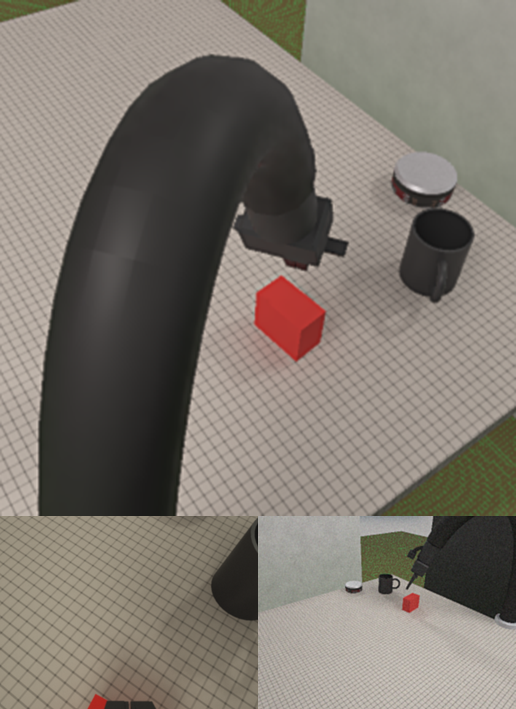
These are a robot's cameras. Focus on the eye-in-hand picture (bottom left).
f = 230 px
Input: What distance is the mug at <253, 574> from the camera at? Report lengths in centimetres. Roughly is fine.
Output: 20 cm
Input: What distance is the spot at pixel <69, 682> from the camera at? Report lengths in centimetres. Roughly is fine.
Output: 21 cm
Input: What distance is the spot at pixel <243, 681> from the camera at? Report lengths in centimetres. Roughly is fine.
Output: 23 cm
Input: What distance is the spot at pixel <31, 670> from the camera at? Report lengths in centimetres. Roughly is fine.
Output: 21 cm
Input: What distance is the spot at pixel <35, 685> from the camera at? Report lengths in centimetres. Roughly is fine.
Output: 21 cm
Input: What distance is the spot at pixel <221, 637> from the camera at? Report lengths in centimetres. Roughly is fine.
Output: 24 cm
